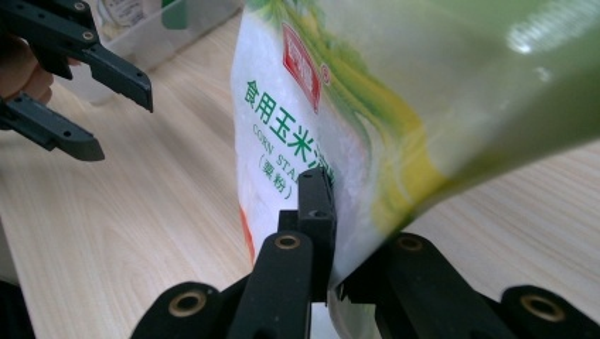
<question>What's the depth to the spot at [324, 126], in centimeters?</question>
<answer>10.4 cm.</answer>
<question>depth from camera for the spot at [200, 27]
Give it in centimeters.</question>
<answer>35.2 cm.</answer>
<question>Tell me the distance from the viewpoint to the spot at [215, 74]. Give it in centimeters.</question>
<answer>32.3 cm.</answer>
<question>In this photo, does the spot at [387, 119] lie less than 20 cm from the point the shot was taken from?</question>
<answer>Yes.</answer>
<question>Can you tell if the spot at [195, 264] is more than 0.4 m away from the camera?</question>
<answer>No.</answer>
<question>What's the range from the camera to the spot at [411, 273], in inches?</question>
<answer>2.4 in.</answer>
